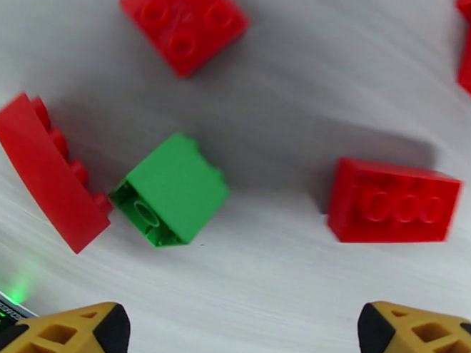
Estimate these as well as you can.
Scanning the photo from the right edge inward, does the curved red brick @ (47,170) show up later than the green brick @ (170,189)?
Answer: yes
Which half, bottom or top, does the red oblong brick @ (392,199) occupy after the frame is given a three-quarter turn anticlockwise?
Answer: bottom
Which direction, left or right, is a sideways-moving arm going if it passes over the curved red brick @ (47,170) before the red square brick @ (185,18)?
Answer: right
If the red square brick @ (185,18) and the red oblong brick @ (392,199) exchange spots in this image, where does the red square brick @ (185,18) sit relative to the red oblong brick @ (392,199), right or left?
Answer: right
